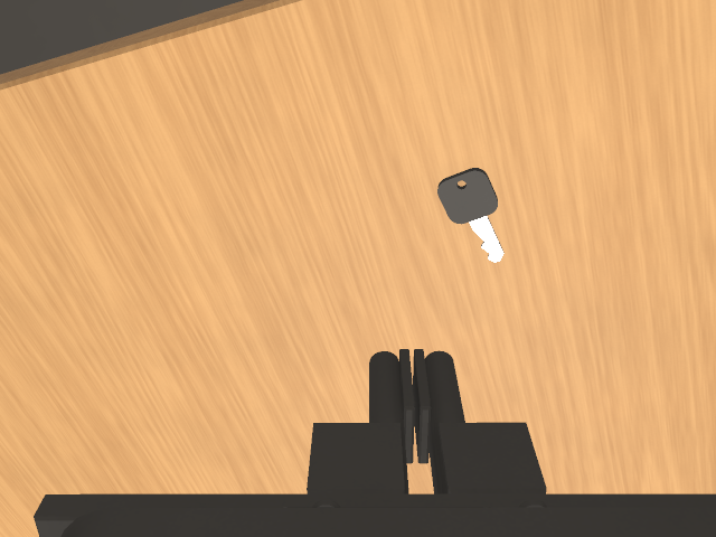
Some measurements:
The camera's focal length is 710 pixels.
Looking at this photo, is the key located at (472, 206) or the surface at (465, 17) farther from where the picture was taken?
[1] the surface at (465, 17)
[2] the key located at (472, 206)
[2] the key located at (472, 206)
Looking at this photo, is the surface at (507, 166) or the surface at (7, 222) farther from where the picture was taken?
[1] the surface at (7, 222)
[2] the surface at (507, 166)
[1] the surface at (7, 222)
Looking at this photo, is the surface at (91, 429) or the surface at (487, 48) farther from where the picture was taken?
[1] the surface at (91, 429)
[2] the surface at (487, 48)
[1] the surface at (91, 429)
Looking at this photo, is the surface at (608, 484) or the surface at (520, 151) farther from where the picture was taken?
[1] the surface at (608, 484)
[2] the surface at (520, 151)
[1] the surface at (608, 484)
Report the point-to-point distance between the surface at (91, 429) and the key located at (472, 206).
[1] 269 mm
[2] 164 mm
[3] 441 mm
[1] 269 mm
